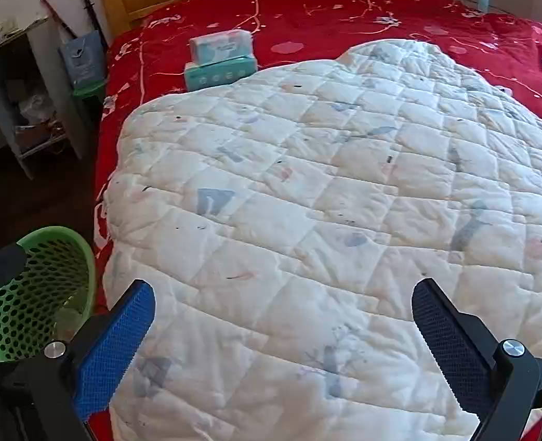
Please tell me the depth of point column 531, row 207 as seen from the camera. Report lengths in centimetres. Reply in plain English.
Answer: The depth of point column 531, row 207 is 27.5 cm.
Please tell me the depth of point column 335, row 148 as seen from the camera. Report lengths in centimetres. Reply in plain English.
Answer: The depth of point column 335, row 148 is 41.2 cm.
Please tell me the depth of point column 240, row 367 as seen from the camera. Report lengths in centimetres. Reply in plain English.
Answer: The depth of point column 240, row 367 is 22.4 cm.
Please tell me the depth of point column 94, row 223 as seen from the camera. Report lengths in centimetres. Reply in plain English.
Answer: The depth of point column 94, row 223 is 50.5 cm.
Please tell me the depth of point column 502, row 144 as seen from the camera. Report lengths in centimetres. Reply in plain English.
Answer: The depth of point column 502, row 144 is 38.4 cm.
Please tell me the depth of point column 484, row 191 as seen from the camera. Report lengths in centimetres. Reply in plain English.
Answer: The depth of point column 484, row 191 is 31.7 cm.
